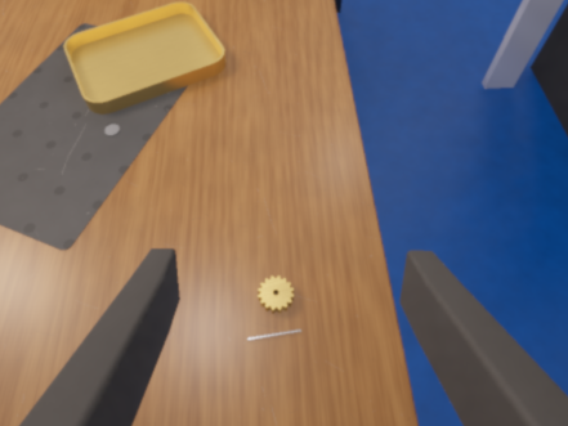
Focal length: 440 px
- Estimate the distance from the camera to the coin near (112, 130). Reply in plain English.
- The distance between the camera and the coin near (112, 130) comes out to 582 millimeters.
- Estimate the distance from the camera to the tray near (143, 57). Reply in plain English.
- The distance between the camera and the tray near (143, 57) comes out to 663 millimeters.
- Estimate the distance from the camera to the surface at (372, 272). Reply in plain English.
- The distance between the camera and the surface at (372, 272) comes out to 478 millimeters.
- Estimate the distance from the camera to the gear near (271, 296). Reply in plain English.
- The distance between the camera and the gear near (271, 296) comes out to 449 millimeters.
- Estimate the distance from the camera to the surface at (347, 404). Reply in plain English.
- The distance between the camera and the surface at (347, 404) comes out to 407 millimeters.
